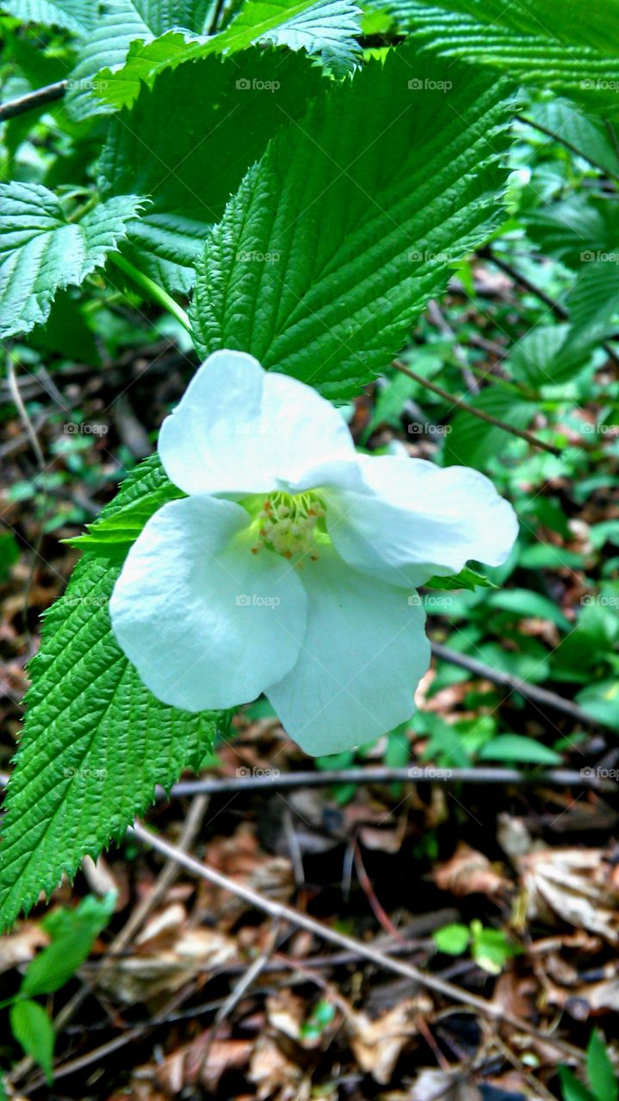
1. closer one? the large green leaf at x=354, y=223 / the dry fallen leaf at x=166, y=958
large green leaf
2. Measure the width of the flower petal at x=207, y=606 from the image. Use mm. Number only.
21
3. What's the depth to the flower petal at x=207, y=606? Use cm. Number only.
11
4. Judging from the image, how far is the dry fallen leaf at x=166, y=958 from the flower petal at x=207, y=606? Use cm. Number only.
22
